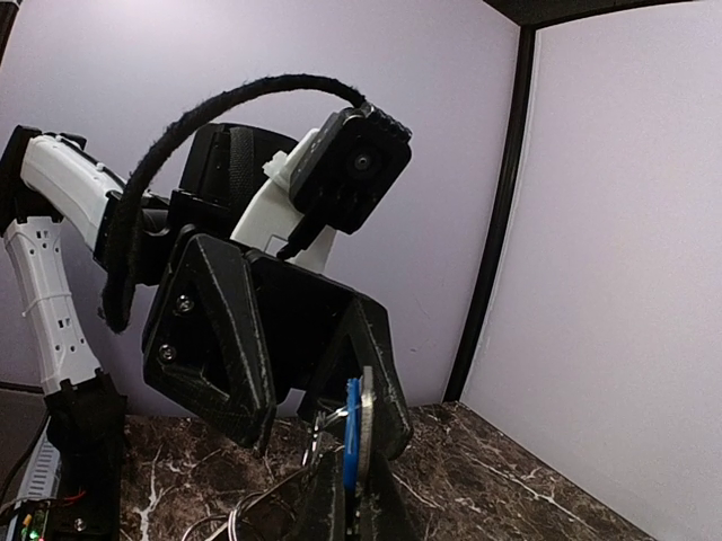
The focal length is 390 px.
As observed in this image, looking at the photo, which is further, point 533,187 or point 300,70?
point 533,187

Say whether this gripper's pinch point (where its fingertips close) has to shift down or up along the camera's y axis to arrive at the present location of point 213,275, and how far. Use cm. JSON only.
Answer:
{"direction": "up", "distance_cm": 5.1}

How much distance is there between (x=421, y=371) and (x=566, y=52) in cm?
80.8

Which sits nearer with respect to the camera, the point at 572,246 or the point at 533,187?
the point at 572,246

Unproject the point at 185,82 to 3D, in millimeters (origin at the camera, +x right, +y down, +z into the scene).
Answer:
(-253, -290, 510)

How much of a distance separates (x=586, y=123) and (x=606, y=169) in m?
0.11

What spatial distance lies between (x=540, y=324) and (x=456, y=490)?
0.38 meters

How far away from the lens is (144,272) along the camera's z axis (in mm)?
232

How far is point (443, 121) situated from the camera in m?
0.73

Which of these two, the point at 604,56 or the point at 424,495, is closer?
the point at 424,495

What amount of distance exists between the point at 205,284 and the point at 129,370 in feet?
1.86

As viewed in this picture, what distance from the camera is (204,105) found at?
0.10 m

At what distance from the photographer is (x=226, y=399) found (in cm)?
11.1

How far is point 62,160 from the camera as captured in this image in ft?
0.92

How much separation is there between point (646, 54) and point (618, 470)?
769mm

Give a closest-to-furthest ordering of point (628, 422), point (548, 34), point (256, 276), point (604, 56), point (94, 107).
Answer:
point (256, 276)
point (94, 107)
point (628, 422)
point (604, 56)
point (548, 34)

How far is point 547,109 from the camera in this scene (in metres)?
0.74

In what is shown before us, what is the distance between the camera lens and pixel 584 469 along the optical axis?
56.4 cm

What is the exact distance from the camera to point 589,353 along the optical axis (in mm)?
609

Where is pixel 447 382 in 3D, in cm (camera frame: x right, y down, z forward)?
(24.0, 27.4, 90.7)

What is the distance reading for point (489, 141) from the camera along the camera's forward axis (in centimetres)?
80.1

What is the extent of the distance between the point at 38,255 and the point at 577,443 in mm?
877

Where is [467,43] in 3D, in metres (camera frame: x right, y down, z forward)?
(0.257, -0.499, 0.719)

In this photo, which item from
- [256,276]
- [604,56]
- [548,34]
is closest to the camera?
[256,276]

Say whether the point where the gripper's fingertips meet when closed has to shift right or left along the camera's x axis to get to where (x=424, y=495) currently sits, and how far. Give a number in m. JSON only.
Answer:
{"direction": "right", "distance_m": 0.110}

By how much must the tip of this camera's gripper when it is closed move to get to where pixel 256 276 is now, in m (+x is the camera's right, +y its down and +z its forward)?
(-0.039, -0.050, 0.062)

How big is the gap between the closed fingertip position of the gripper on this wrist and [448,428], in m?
0.70
